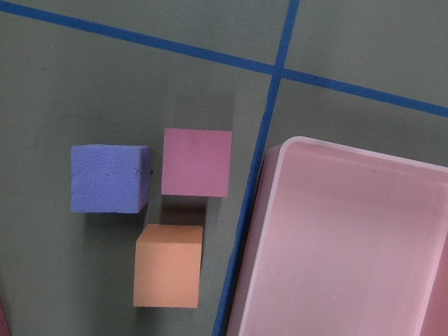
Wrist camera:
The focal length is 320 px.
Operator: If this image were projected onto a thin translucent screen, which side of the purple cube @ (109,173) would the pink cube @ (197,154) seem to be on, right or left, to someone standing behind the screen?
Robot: left
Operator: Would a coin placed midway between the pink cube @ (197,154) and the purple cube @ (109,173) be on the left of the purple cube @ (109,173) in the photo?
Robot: no
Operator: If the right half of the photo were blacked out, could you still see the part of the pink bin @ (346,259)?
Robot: no
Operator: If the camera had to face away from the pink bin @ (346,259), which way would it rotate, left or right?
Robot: left
